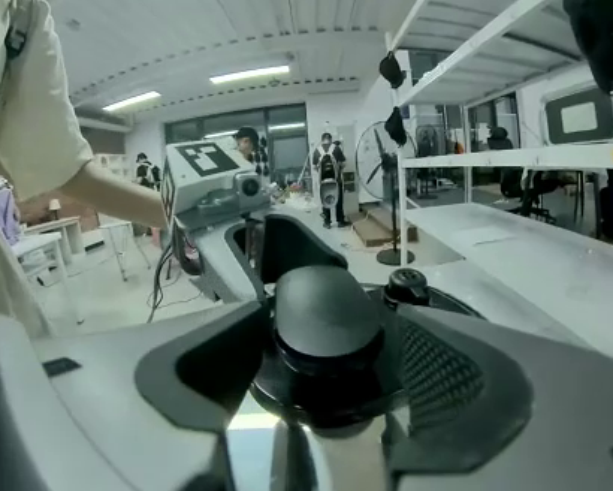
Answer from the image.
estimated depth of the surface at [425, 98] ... 43.2 in
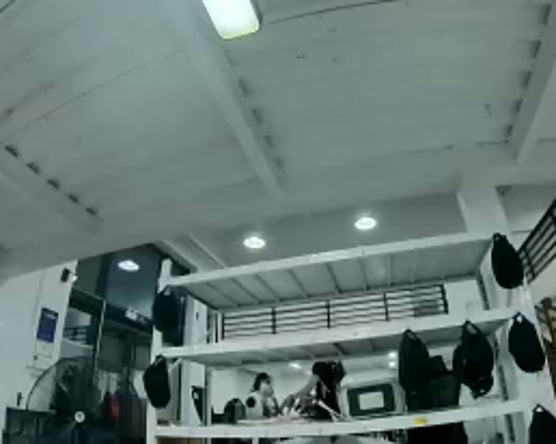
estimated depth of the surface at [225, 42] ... 71.7 in
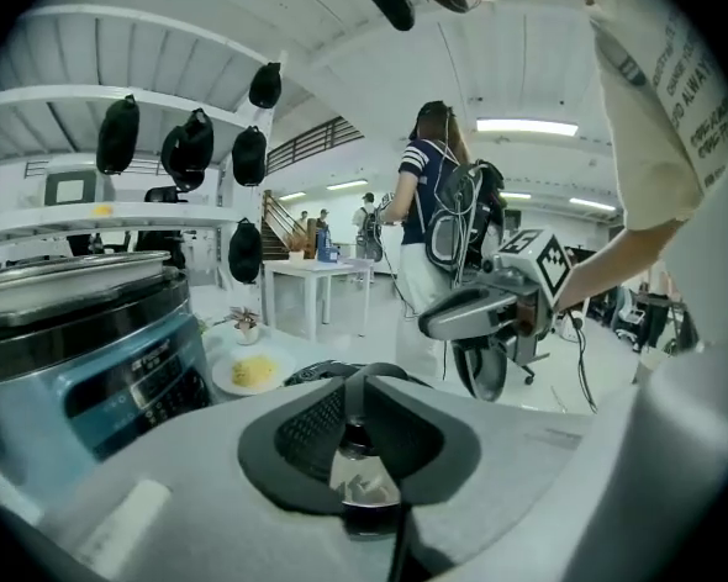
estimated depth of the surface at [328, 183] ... 189.1 in
